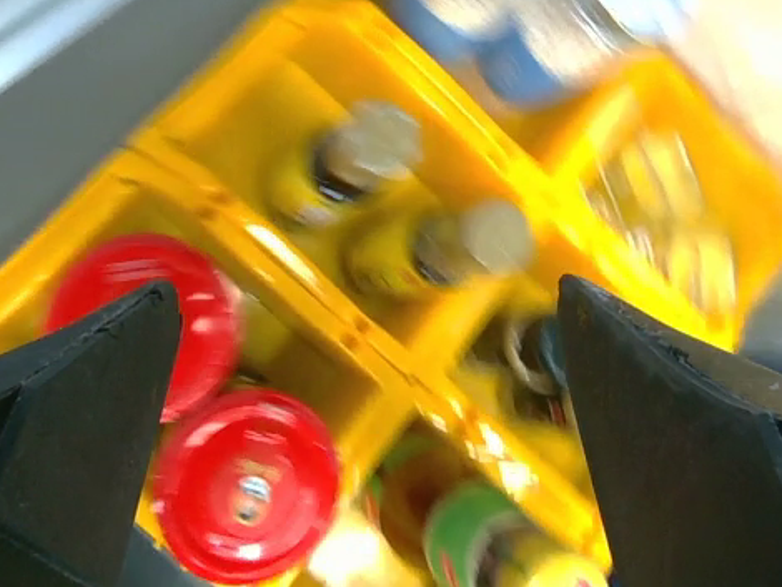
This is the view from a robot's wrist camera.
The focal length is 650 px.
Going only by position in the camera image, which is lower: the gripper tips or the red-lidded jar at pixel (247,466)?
The red-lidded jar at pixel (247,466).
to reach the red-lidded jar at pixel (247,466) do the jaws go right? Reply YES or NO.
NO.
